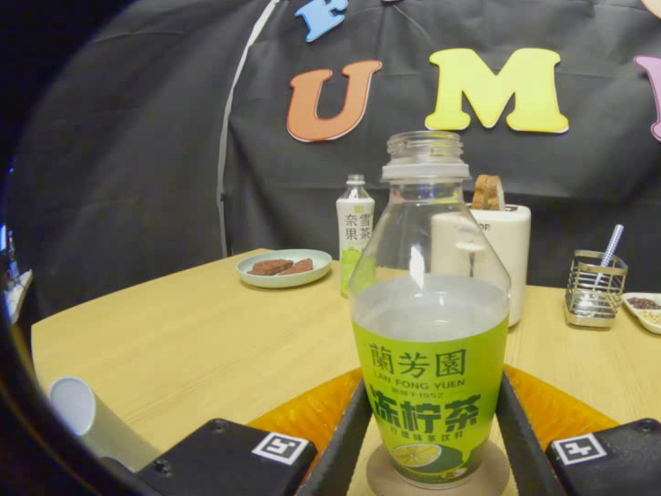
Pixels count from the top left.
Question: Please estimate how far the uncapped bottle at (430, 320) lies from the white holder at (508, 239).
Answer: distance from the uncapped bottle at (430, 320) to the white holder at (508, 239) is roughly 0.274 meters

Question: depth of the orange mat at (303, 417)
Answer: The camera is separated from the orange mat at (303, 417) by 0.096 meters.

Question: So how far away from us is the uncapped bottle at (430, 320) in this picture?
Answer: The uncapped bottle at (430, 320) appears at a camera distance of 0.082 meters.

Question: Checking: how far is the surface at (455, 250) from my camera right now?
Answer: The surface at (455, 250) has a depth from the camera of 0.087 meters.

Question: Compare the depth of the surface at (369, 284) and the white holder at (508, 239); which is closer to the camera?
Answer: Of the surface at (369, 284) and the white holder at (508, 239), the lower depth value goes to the surface at (369, 284).

